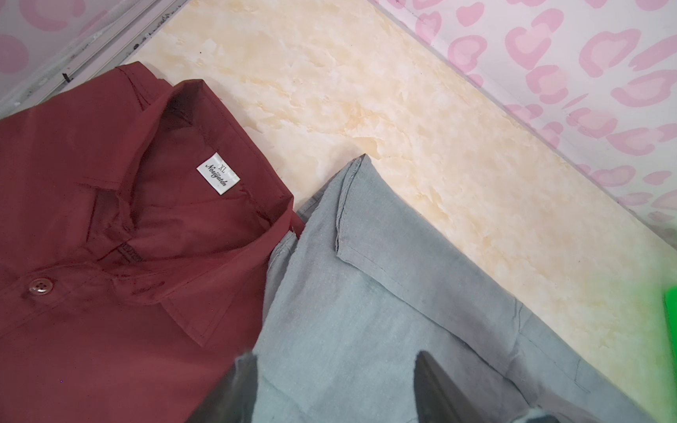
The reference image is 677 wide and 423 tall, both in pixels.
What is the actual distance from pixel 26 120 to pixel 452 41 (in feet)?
1.786

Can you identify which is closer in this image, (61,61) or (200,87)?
(200,87)

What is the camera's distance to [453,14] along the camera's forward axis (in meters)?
0.424

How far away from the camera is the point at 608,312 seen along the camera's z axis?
0.433 m

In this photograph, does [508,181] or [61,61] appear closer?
[61,61]

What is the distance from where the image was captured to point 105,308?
0.616ft

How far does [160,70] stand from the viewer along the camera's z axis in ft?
0.908

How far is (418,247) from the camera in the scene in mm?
329

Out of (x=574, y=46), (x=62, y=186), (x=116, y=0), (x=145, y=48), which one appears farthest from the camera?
(x=574, y=46)

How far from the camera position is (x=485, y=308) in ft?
1.114

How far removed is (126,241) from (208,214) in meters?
0.063

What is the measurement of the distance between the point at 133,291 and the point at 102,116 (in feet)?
0.479

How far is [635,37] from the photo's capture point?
0.365 m

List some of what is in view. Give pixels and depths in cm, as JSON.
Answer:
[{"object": "dark maroon collared shirt", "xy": [68, 348], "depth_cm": 17.4}]

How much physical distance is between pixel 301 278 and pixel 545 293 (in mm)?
379

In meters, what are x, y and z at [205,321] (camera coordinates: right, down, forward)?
(-0.109, 0.084, 0.212)

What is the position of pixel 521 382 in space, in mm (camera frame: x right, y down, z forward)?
(228, 199, 328)

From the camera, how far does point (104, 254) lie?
198 millimetres
